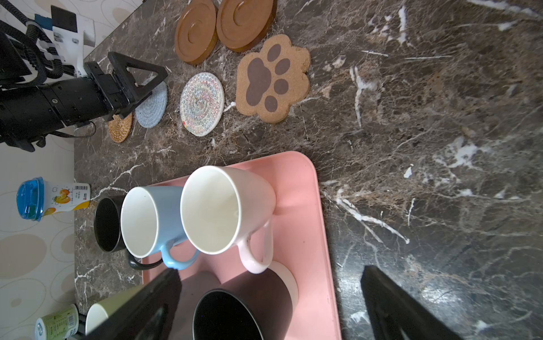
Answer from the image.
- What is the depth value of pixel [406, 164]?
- 20.3 cm
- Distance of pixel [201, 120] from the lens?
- 33.9 cm
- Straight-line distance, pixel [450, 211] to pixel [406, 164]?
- 5.5 cm
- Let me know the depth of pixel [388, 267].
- 20.6 cm
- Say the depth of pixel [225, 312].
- 22.5 cm
